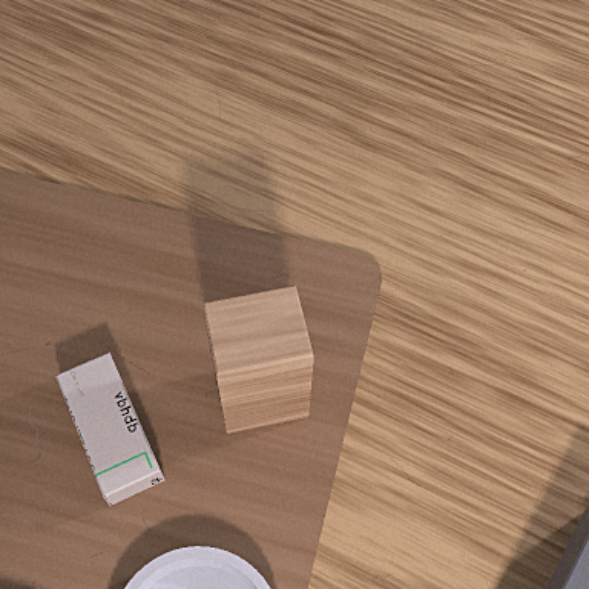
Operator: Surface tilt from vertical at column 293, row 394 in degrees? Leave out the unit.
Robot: 0
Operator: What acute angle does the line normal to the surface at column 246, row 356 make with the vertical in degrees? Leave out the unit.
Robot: 0
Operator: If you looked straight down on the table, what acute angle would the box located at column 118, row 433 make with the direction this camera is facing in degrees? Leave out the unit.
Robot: 28
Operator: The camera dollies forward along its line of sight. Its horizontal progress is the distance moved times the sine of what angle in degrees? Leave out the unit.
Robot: 27
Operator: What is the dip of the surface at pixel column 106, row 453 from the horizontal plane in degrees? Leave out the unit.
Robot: 0
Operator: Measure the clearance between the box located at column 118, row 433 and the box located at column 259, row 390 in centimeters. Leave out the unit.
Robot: 3.0
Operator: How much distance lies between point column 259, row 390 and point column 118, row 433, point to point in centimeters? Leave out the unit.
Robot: 6.2
